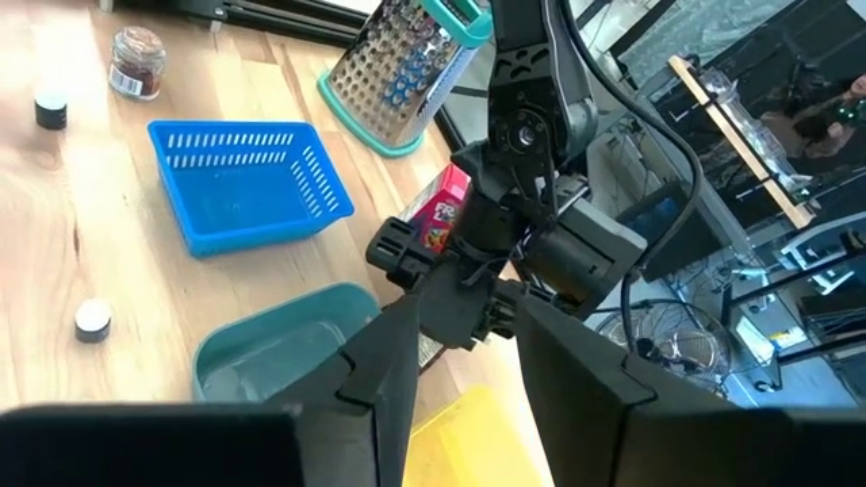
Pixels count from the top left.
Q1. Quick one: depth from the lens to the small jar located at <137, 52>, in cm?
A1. 38.1cm.

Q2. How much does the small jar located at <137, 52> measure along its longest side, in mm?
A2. 61mm.

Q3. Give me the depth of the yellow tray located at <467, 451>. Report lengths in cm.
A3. 43.1cm.

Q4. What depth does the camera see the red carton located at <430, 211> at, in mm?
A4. 438mm.

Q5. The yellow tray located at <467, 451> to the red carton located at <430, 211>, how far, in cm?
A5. 23.9cm.

